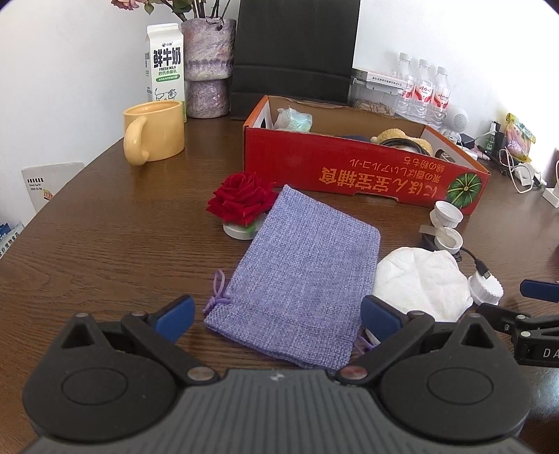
Operator: What distance separates the brown wood-grain table at column 122, row 244 from the camera?
(A) 209 mm
(B) 379 mm
Robot: A
Operator: What distance separates point column 85, row 254 from the camera?
(A) 193 mm
(B) 133 mm
Robot: A
Operator: What distance separates point column 305, row 163 from the camera?
(A) 199 mm
(B) 279 mm
Robot: B
Operator: What distance separates point column 360, row 295 from the camera?
(A) 168 mm
(B) 280 mm
Robot: A
Operator: What distance separates point column 160, row 129 from the camera?
(A) 323 mm
(B) 575 mm
(C) 1025 mm
Robot: A
Operator: What distance separates point column 246, row 327 from the camera?
(A) 103 mm
(B) 150 mm
(C) 71 mm
Robot: B
Operator: Find the depth of point column 222, row 237.
(A) 227 mm
(B) 117 mm
Robot: A
